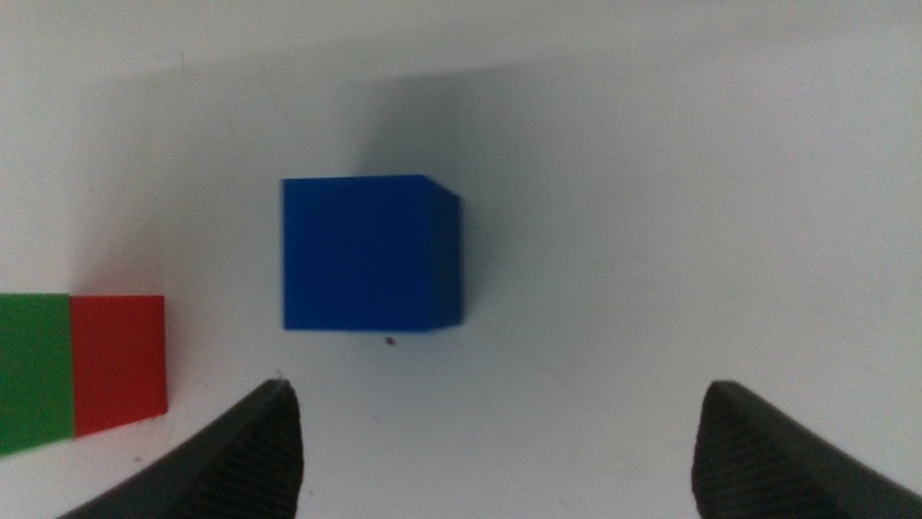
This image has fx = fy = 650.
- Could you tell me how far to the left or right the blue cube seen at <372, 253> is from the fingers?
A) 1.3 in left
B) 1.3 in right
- A)
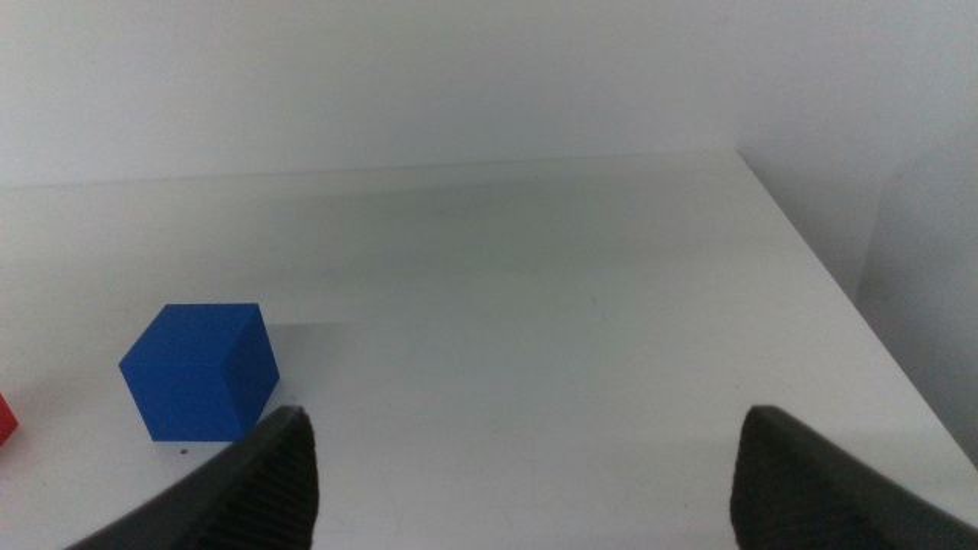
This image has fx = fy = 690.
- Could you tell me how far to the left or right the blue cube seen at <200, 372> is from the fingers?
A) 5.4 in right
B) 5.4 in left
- B)
